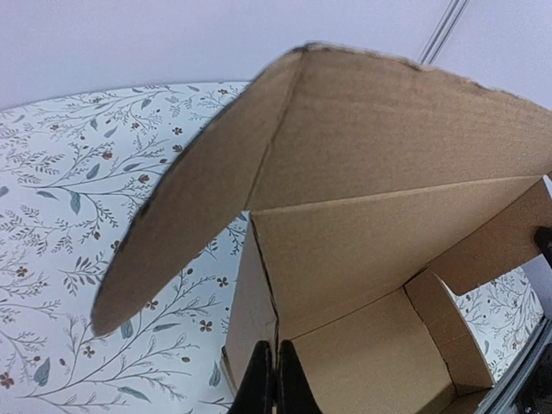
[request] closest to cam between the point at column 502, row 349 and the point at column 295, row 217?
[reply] the point at column 295, row 217
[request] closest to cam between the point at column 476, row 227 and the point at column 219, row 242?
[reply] the point at column 476, row 227
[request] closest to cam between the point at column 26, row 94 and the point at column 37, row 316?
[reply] the point at column 37, row 316
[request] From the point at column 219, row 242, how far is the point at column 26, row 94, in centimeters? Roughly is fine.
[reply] about 46 cm
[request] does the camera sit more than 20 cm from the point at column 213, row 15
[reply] yes
